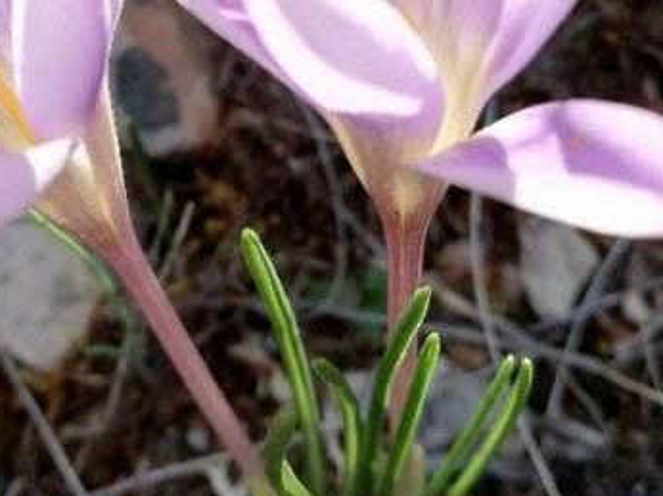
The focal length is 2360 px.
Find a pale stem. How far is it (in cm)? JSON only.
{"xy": [181, 349], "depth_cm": 24.6}
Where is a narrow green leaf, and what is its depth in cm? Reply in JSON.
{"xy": [288, 353], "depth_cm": 24.2}
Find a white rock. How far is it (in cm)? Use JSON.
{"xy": [8, 292], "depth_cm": 30.6}
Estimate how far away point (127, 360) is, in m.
0.299
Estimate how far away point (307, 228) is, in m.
0.309
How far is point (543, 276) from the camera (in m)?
0.301
